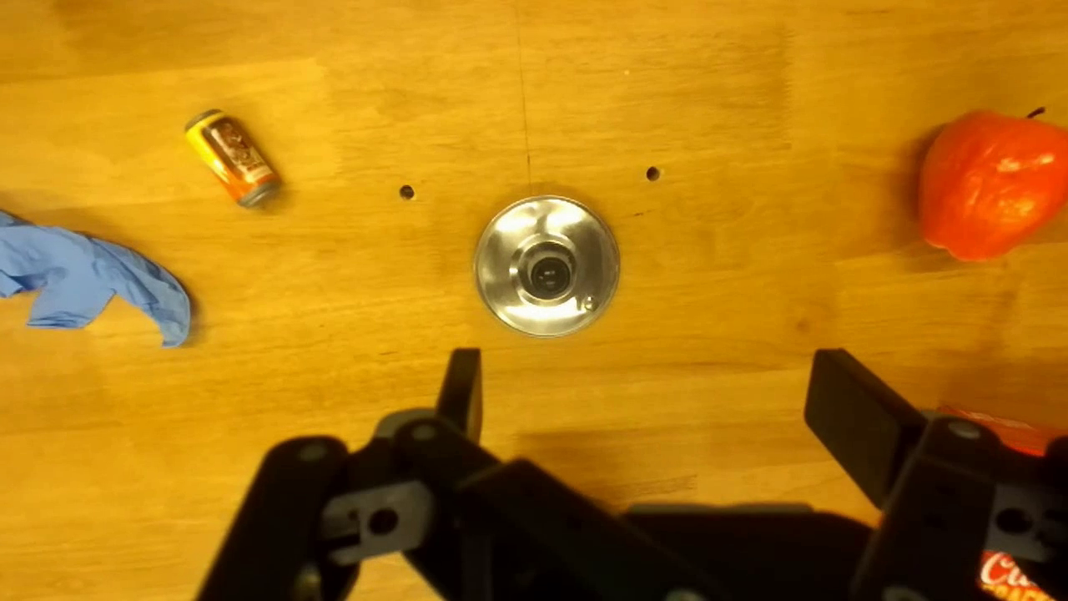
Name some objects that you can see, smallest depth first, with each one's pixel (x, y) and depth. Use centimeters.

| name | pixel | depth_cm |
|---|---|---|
| red plastic apple | [989, 180] | 34.0 |
| yellow orange battery | [220, 142] | 36.1 |
| round silver metal object | [545, 265] | 38.6 |
| blue rubber glove | [77, 275] | 39.8 |

